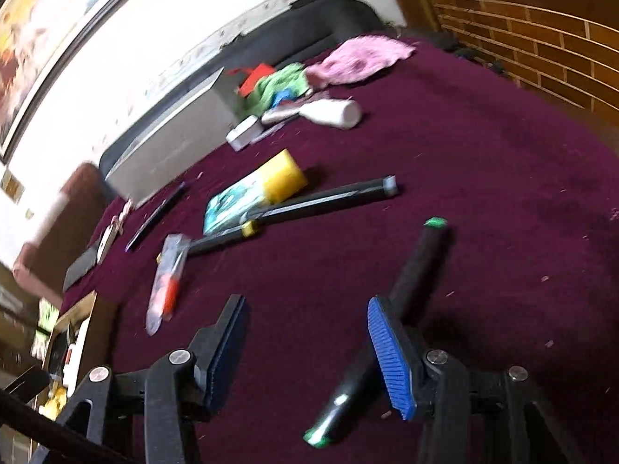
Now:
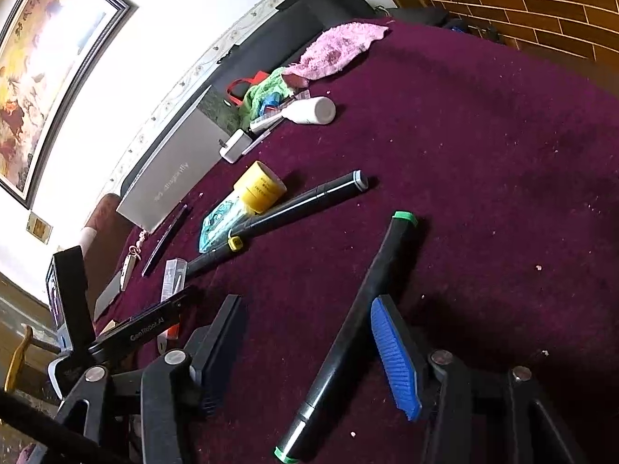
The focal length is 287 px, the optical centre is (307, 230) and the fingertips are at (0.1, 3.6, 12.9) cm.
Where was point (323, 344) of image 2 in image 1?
[350, 335]
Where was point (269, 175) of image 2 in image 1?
[294, 167]
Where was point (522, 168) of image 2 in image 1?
[536, 199]
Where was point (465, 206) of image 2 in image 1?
[488, 223]
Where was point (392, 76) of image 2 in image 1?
[416, 95]
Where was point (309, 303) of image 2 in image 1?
[331, 296]
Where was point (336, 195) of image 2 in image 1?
[363, 196]
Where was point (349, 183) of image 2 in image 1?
[379, 187]
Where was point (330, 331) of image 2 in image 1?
[355, 324]
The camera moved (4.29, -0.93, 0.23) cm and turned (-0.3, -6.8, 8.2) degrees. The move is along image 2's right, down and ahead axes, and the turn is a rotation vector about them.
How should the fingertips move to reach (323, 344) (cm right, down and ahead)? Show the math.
In image 1: (350, 335)
Lens distortion: small
Without the rotation = (350, 335) rotated by (0.3, 6.8, -8.2) degrees = (400, 326)
Shift in x = 400 - 323 = 77 px
Pixels from centre = 400 - 307 = 93 px
Depth = (focal length * move right - pixels from centre * move ahead) / shift = (287 * 4.29 - 93 * 0.23) / 77 = (1231.23 - 21.39) / 77 = 1209.84 / 77 = 15.7 cm
Right of the camera ~ 0.9 cm
Down from the camera ~ 6.6 cm
From the fingertips = (right, down, depth) - fingertips = (0.9, 6.6, 15.7) - (0.1, 3.6, 12.9) = (0.8, 3.0, 2.8) cm
Between the fingers? no
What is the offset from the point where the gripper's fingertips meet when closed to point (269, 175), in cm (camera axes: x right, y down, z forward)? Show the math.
In image 1: (294, 167)
Lens distortion: small
Without the rotation = (294, 167) rotated by (0.3, 6.8, -8.2) degrees = (319, 166)
Shift in x = 319 - 269 = 50 px
Pixels from centre = 319 - 307 = 12 px
Depth = (focal length * move right - pixels from centre * move ahead) / shift = (287 * 4.29 - 12 * 0.23) / 50 = (1231.23 - 2.76) / 50 = 1228.47 / 50 = 24.6 cm
Right of the camera = (x - centre x) * depth / focal length = (269 - 307) * 24.6 / 287 = -3.3 cm
Down from the camera = (y - centre y) * depth / focal length = (175 - 230) * 24.6 / 287 = -4.7 cm
From the fingertips = (right, down, depth) - fingertips = (-3.3, -4.7, 24.6) - (0.1, 3.6, 12.9) = (-3.4, -8.3, 11.7) cm
Between the fingers? no
